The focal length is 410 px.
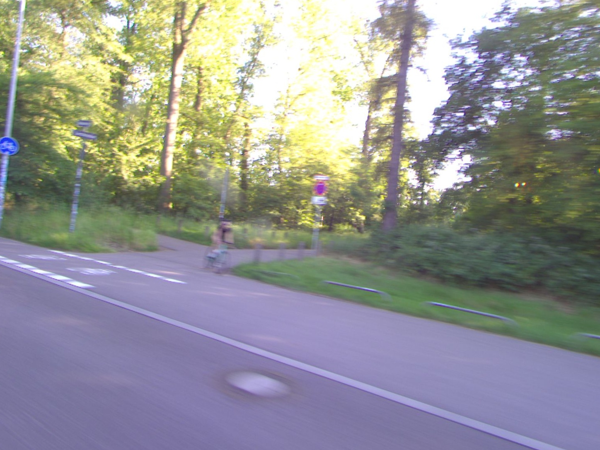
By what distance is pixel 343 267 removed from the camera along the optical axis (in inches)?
606

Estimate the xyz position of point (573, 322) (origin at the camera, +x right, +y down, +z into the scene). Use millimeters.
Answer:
(6749, 2301, 9855)

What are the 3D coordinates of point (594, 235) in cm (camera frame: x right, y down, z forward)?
(915, 33, 1246)

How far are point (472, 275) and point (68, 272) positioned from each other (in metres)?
11.0

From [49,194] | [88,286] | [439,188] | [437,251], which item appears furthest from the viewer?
[439,188]

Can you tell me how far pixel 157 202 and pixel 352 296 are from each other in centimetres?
1830

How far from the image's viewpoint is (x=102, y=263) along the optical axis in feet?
36.5

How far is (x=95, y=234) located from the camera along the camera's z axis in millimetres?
14483

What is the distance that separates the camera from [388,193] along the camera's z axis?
56.4 feet

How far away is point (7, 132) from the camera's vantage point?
1610 centimetres

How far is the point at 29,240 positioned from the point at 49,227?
1140 millimetres

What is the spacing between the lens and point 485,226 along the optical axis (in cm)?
1796

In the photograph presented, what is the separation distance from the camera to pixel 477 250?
1337 centimetres

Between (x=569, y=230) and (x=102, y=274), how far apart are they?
45.9 feet

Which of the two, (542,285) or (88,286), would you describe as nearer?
(88,286)

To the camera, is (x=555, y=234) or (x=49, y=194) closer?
(x=555, y=234)

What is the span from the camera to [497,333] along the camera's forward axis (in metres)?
8.30

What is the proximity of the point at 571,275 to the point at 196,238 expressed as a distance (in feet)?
49.6

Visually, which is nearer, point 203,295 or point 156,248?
point 203,295

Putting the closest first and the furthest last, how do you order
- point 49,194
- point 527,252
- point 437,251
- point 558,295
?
1. point 558,295
2. point 527,252
3. point 437,251
4. point 49,194

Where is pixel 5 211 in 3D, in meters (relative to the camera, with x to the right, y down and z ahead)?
(-12.02, -0.52, 17.04)

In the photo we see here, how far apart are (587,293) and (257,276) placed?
940cm

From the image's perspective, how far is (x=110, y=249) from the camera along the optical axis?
570 inches
